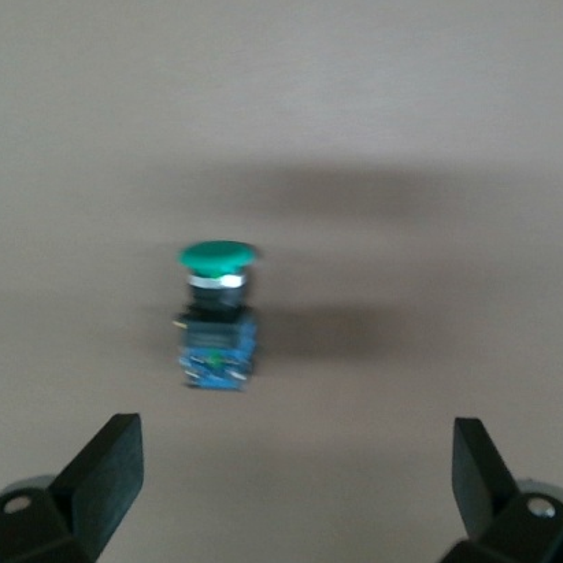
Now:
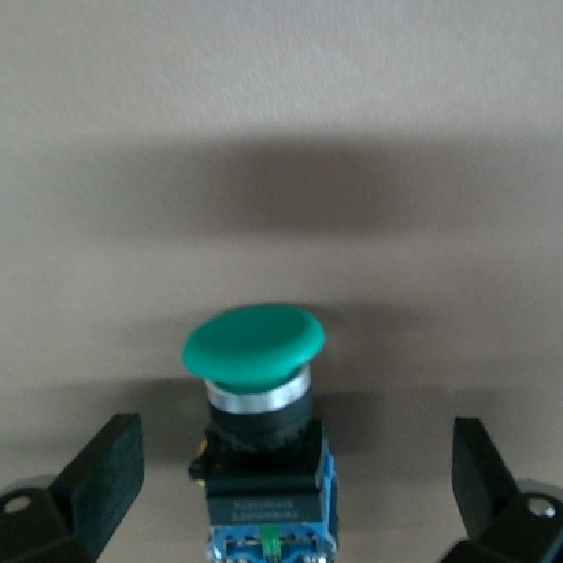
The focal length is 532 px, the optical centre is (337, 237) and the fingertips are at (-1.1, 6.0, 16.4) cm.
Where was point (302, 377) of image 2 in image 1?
[243, 276]
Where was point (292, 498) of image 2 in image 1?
[229, 336]
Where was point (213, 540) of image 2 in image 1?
[183, 355]
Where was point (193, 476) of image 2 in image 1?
[174, 320]
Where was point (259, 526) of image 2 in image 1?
[209, 350]
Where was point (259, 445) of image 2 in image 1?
[214, 306]
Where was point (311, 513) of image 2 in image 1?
[238, 345]
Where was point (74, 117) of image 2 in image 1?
[140, 136]
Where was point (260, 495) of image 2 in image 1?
[212, 333]
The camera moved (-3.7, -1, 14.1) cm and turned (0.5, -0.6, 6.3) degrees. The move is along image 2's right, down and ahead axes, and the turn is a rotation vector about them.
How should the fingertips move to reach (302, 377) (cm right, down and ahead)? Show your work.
Match in image 1: (243, 276)
Lens distortion: small
Corrected for the turn = (243, 276) rotated by (-0.5, 0.6, -6.3) degrees = (254, 290)
Disparity in y = 290 - 377 = -87 px
Pixels from centre = 290 - 237 = 53 px
Depth = (focal length × move down - pixels from centre × move ahead) / disparity = (532 × (-1) - 53 × 14.1) / (-87) = (-532 - 747.3) / (-87) = -1279.3 / (-87) = 14.7 cm
Right of the camera = (x - centre x) × depth / focal length = (302 - 337) × 14.7 / 532 = -1.0 cm
Down from the camera = (y - centre y) × depth / focal length = (377 - 237) × 14.7 / 532 = 3.9 cm
From the fingertips = (right, down, depth) - fingertips = (-1.0, 3.9, 14.7) - (-1.1, 6.0, 16.4) = (0.1, -2.1, -1.7) cm
Would closing now pinch that exact spot? no
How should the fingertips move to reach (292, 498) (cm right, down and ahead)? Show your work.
Match in image 1: (229, 336)
Lens distortion: small
Corrected for the turn = (229, 336) rotated by (-0.5, 0.6, -6.3) degrees = (246, 352)
Disparity in y = 352 - 498 = -146 px
Pixels from centre = 352 - 237 = 115 px
Depth = (focal length × move down - pixels from centre × move ahead) / disparity = (532 × (-1) - 115 × 14.1) / (-146) = (-532 - 1621.5) / (-146) = -2153.5 / (-146) = 14.8 cm
Right of the camera = (x - centre x) × depth / focal length = (292 - 337) × 14.8 / 532 = -1.3 cm
Down from the camera = (y - centre y) × depth / focal length = (498 - 237) × 14.8 / 532 = 7.3 cm
From the fingertips = (right, down, depth) - fingertips = (-1.3, 7.3, 14.8) - (-1.1, 6.0, 16.4) = (-0.2, 1.3, -1.6) cm
Would closing now pinch that exact spot? maybe
